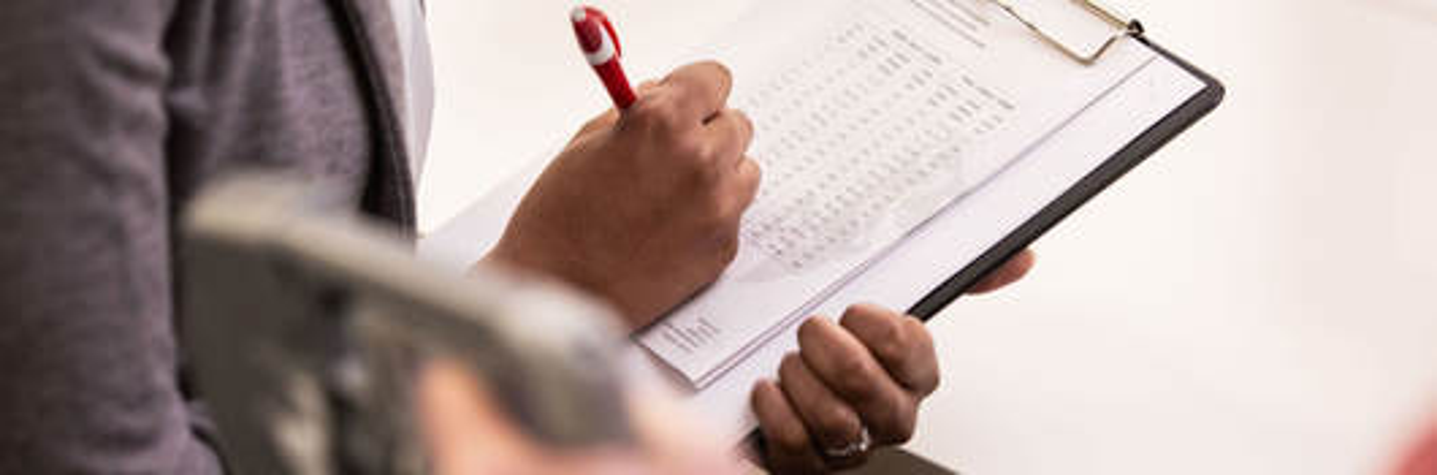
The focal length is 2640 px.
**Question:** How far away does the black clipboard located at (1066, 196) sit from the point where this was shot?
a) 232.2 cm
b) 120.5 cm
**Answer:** b

